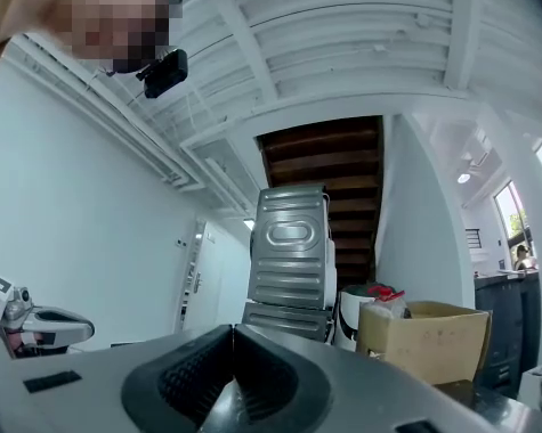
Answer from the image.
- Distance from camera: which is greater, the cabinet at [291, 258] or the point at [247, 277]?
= point at [247, 277]
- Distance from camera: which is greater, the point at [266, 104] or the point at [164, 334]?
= point at [164, 334]
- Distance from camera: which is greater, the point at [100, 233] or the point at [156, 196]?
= point at [156, 196]
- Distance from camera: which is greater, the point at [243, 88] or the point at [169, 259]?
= point at [169, 259]
